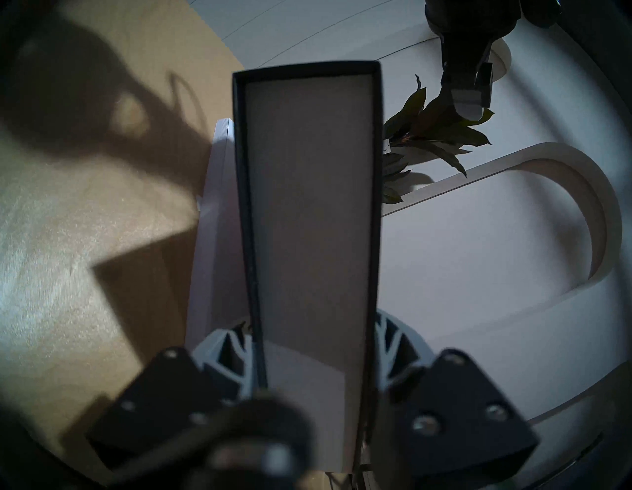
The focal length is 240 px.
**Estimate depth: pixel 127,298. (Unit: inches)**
4.4

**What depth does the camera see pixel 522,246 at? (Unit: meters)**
1.179

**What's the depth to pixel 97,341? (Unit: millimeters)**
89

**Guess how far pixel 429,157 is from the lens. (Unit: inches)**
50.9

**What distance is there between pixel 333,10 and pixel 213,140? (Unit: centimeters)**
235.5

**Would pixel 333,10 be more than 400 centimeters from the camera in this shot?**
No

